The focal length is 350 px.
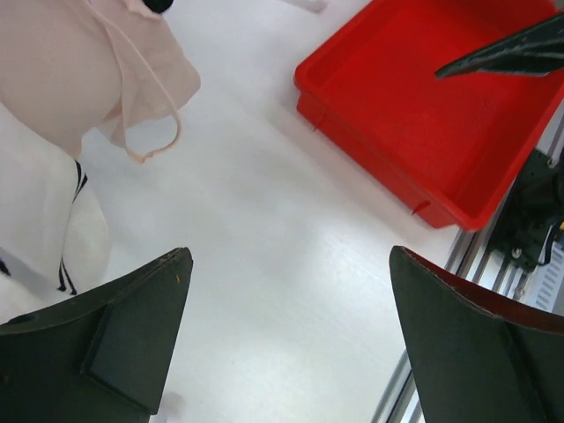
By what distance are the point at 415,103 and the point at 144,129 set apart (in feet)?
1.29

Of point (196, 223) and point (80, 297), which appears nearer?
point (80, 297)

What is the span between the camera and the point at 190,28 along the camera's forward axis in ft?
1.61

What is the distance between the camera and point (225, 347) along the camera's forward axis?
14.93 inches

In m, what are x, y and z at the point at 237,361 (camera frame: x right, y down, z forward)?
(-0.054, 0.165, 0.378)

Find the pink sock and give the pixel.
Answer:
[89,79]

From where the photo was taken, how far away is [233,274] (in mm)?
404

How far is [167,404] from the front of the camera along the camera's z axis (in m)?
0.35

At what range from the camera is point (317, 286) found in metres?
0.42

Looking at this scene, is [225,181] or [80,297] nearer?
[80,297]

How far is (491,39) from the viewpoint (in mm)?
597

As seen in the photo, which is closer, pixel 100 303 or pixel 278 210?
pixel 100 303

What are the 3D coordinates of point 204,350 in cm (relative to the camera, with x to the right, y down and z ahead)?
(-8.9, 15.1, 37.5)

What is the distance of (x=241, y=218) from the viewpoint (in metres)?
0.42

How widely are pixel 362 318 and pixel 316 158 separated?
0.22m

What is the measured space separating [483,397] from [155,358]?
0.09 m

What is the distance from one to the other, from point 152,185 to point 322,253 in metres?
0.22

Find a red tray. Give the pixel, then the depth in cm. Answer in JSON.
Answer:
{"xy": [441, 114], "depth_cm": 53.2}

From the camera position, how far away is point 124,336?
3.64 inches
